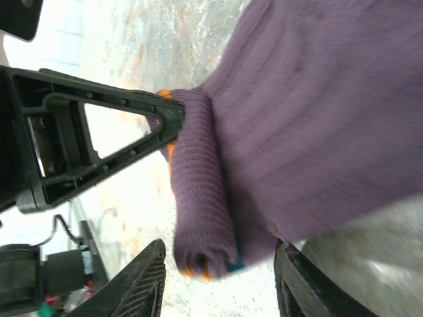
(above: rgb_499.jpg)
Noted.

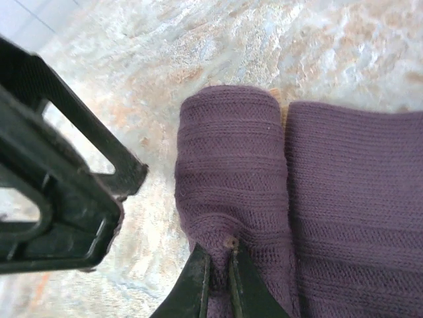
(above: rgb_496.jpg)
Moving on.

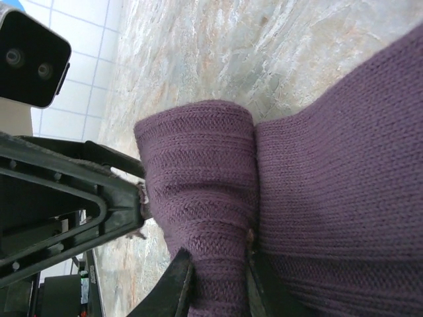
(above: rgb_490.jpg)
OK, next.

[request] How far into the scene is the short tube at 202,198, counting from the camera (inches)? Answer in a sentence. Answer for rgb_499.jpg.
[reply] In camera coordinates, the short tube at 202,198 has a depth of 4.2 inches.
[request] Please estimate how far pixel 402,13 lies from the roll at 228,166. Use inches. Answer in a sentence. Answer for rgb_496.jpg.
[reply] Going straight from pixel 402,13 to the roll at 228,166 covers 4.8 inches.
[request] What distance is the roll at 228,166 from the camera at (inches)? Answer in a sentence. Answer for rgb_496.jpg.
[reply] Seen from the camera, the roll at 228,166 lies at a depth of 3.8 inches.
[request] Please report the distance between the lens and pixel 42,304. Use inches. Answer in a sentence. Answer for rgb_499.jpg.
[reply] The distance from the camera to pixel 42,304 is 13.9 inches.
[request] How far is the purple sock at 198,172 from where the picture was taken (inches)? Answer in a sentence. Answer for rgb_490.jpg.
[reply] From the lens, the purple sock at 198,172 is about 3.7 inches away.
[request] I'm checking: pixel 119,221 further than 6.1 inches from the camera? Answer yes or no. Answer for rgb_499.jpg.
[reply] yes
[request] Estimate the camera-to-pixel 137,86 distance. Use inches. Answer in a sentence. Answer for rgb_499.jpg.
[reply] The depth of pixel 137,86 is 9.6 inches.
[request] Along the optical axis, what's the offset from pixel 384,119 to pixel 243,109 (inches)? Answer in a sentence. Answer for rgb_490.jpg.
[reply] Relative to the camera, pixel 243,109 is deeper than pixel 384,119 by 1.4 inches.
